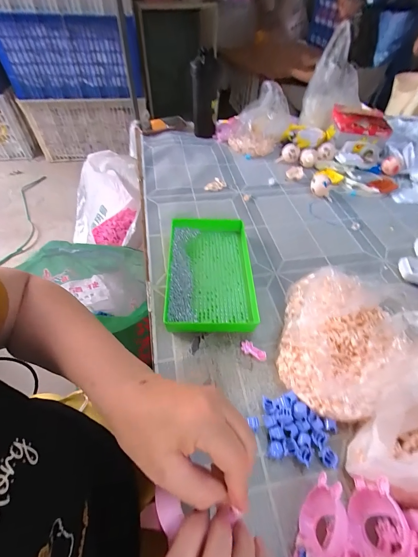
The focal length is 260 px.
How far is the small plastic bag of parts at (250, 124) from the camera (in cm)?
78.1
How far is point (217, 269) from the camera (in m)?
0.461
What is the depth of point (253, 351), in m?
0.404
